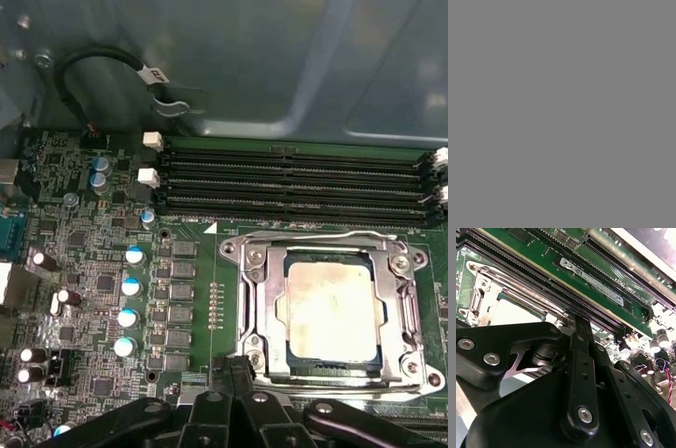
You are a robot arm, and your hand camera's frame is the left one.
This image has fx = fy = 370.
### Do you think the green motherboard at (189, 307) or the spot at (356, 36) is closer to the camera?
the spot at (356, 36)

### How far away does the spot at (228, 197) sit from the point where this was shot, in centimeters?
19.0 centimeters

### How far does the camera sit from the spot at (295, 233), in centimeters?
18.4 centimeters

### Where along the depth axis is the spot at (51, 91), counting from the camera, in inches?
6.4 inches

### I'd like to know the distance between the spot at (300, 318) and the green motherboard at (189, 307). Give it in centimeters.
4.9 centimeters

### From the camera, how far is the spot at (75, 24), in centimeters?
13.7 centimeters

